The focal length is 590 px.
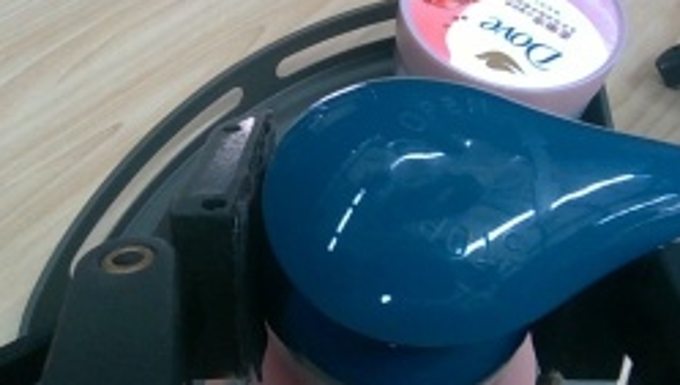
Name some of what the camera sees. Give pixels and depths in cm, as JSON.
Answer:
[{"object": "pink tub", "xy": [509, 20], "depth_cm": 24.5}, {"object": "blue bottle", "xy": [462, 225], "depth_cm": 7.4}]

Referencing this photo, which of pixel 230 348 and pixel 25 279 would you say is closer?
pixel 230 348

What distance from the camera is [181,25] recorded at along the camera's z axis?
336 mm

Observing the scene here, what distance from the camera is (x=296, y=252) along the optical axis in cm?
7.6

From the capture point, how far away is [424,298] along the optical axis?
0.073 meters

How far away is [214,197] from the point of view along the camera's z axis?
0.262 ft

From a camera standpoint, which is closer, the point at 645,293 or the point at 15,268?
the point at 645,293

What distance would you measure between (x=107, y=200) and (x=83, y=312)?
0.190m

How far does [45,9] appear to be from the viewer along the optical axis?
0.340 metres

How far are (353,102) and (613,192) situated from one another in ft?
0.117

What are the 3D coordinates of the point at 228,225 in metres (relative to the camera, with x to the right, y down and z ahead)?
(-0.014, 0.004, 0.076)

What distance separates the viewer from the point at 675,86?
32.2 centimetres

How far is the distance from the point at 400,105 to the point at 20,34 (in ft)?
1.060

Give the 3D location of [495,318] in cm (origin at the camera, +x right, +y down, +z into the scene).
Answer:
(1.9, 1.5, 7.3)

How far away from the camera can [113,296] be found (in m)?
0.067

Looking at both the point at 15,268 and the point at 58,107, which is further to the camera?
the point at 58,107

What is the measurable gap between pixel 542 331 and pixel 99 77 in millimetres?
290

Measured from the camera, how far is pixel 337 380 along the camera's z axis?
87mm
